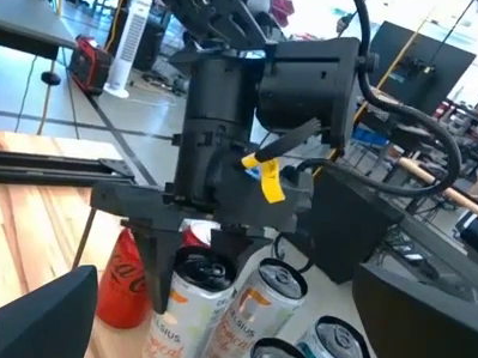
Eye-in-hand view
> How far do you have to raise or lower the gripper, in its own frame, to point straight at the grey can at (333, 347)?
16.4 cm down
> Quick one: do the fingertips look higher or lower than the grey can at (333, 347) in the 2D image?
higher
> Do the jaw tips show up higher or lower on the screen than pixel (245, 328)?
higher
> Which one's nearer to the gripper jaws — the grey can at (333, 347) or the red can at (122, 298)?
the grey can
